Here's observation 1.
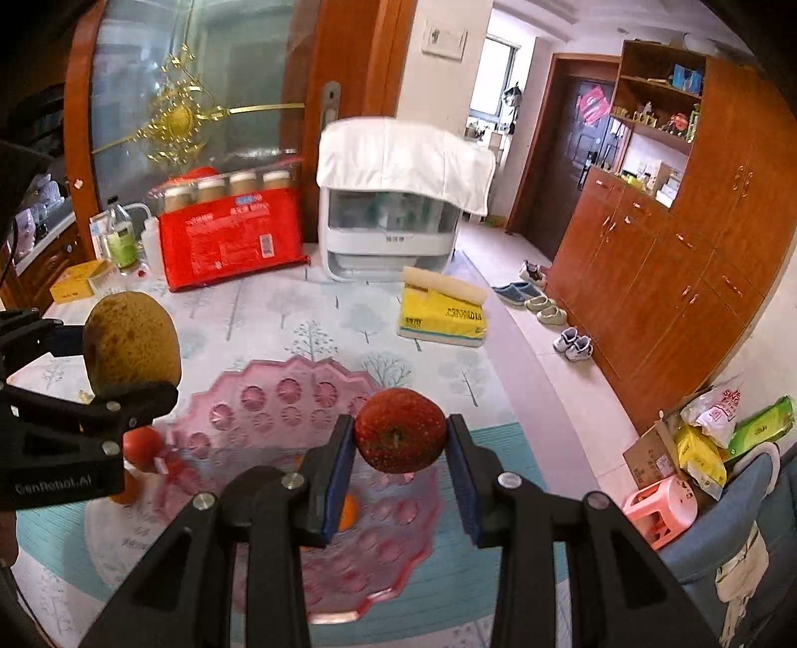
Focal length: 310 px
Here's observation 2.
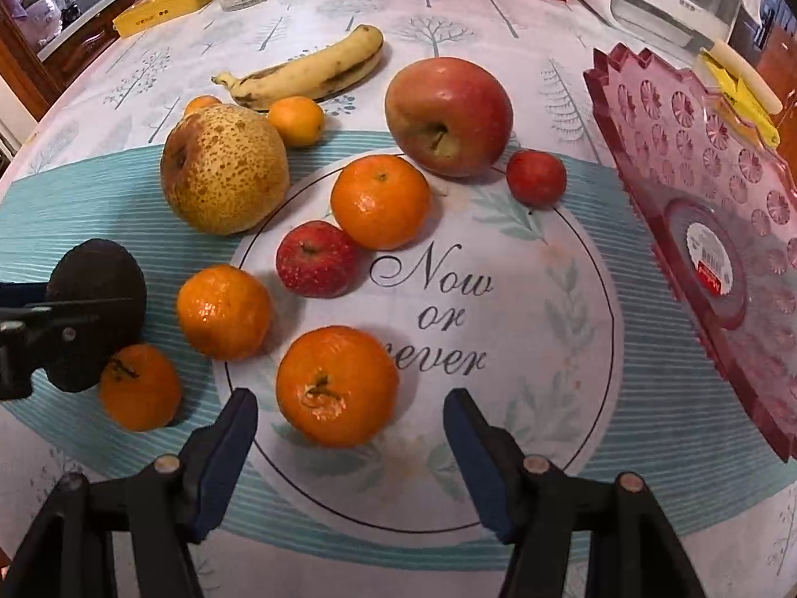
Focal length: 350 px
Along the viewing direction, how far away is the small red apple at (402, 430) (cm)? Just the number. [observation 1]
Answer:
10.3
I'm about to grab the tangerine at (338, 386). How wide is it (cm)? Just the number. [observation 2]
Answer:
4.4
